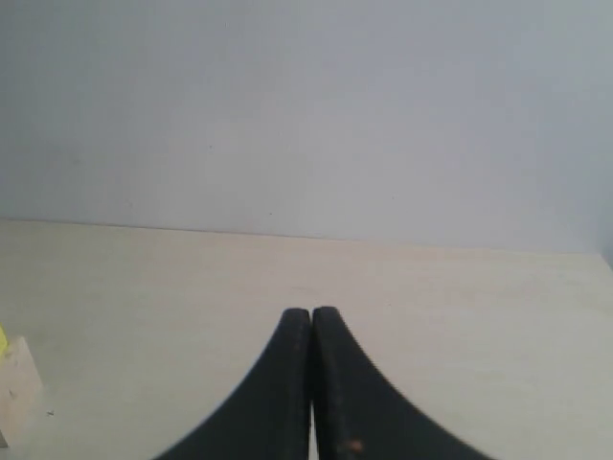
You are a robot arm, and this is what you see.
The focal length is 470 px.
Input: Based on this photo, what's the distance between the spot at pixel (412, 150) and the spot at pixel (539, 136), in centimetres?
Output: about 17.6 centimetres
Input: what is distance of the spot at pixel (282, 175) to the camera
Measure in centimetres.
Output: about 75.2 centimetres
Input: how much farther is the spot at pixel (412, 150) compared to the spot at pixel (266, 439)
Measure in centimetres.
Output: about 64.2 centimetres
Input: What distance is the spot at pixel (539, 136) from the camera at, in centimetres?
Output: about 67.5 centimetres
Input: Estimate how far from the lens the spot at pixel (242, 15) is. Measure in centimetres.
Output: about 63.4 centimetres
Input: Report the depth value at the spot at pixel (27, 294). Measure in centimetres.
Output: about 67.4 centimetres
Input: From this vantage point, how far off is the spot at pixel (131, 165), in centimetres?
Output: about 77.2 centimetres
Input: Any idea how far the spot at pixel (131, 165) is from the spot at pixel (242, 15), in centimetres?
Output: about 30.5 centimetres
